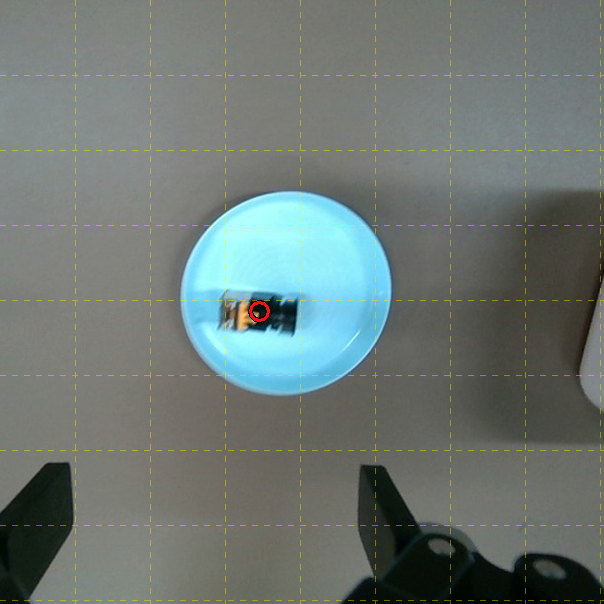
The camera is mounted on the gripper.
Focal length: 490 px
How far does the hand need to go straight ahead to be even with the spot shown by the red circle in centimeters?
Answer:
25.7 centimeters.
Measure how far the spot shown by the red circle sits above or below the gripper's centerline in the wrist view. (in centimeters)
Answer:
3.6 centimeters up.
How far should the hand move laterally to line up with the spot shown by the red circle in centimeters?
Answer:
2.2 centimeters to the right.
